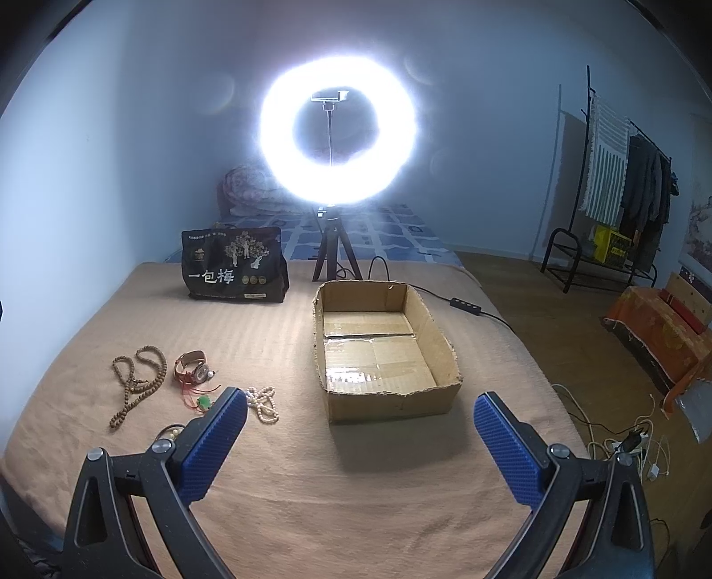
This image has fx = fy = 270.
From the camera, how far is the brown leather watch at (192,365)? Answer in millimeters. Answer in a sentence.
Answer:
The brown leather watch at (192,365) appears at a camera distance of 369 millimeters.
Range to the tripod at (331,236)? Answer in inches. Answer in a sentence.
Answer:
Measured from the camera, the tripod at (331,236) is 20.3 inches away.
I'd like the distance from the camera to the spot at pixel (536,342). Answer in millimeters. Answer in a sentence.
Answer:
Looking through the camera, the spot at pixel (536,342) is about 1045 millimeters away.
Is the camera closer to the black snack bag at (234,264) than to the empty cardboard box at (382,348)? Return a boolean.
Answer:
False
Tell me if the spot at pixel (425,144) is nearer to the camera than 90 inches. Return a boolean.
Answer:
True
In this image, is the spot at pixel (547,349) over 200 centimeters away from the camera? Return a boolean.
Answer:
False
